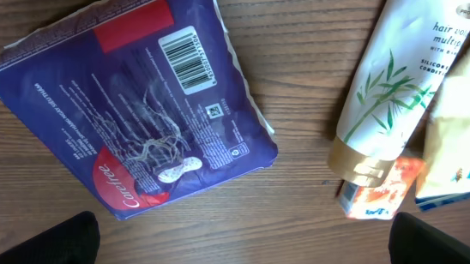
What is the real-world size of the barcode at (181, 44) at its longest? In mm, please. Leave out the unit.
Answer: 32
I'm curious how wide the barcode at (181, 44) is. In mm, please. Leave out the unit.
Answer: 18
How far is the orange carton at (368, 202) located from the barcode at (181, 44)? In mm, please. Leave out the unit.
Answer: 227
